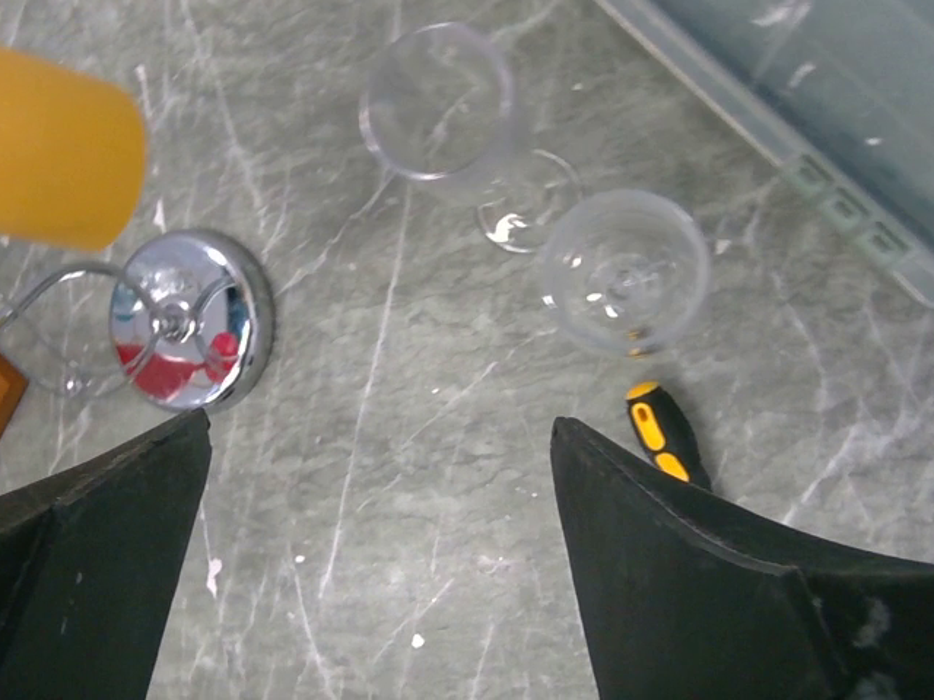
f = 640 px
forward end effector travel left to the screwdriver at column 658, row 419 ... 12 centimetres
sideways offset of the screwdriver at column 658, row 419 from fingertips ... 16 centimetres to the right
